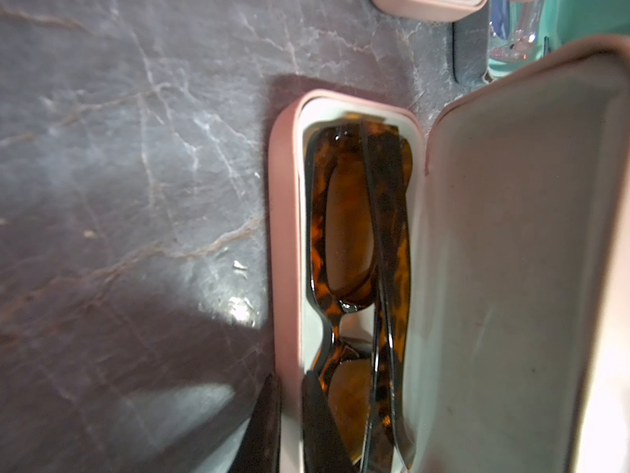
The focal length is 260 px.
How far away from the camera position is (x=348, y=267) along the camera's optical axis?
10.8 centimetres

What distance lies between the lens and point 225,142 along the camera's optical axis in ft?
0.252

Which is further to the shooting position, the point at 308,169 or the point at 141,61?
the point at 308,169

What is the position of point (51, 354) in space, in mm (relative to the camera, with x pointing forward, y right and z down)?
(57, -62, 26)

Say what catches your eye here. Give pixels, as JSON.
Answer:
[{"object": "pink case", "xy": [510, 266]}]

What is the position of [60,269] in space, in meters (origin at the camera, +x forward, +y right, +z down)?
(0.056, -0.059, 0.007)

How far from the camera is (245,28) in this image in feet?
0.252

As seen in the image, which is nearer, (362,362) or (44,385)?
(44,385)

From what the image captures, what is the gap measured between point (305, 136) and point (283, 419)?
9.2 centimetres

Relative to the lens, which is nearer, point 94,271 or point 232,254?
point 94,271

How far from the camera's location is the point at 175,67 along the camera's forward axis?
6.7cm

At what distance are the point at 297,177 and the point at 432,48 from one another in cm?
10.9

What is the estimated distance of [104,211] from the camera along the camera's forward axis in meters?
0.060

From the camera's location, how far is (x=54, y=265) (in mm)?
56

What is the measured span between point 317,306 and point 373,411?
0.159 ft

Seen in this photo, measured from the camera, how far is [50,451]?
0.059 m

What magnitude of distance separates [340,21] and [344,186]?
0.186ft

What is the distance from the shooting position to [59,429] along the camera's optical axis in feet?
0.197
